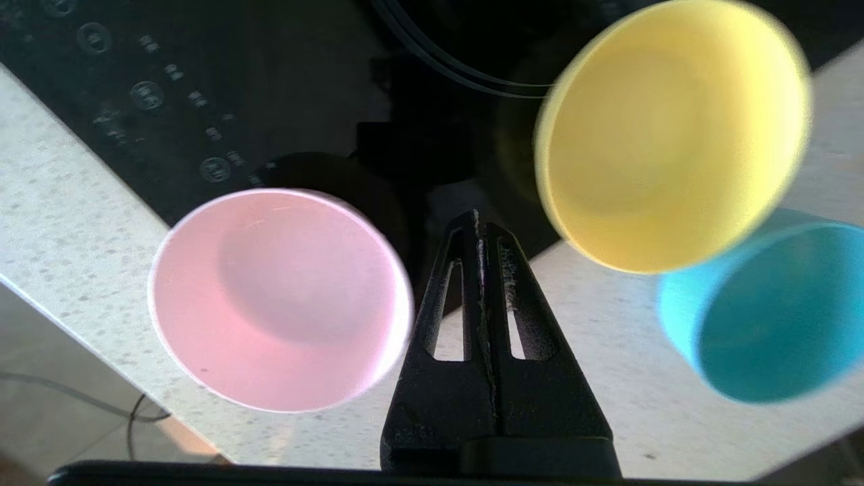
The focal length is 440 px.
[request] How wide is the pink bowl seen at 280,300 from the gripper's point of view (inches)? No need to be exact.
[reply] approximately 5 in
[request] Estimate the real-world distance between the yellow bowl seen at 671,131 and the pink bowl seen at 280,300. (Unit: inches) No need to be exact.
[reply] approximately 9 in
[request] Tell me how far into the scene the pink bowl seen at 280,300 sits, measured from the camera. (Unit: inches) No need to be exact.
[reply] approximately 10 in
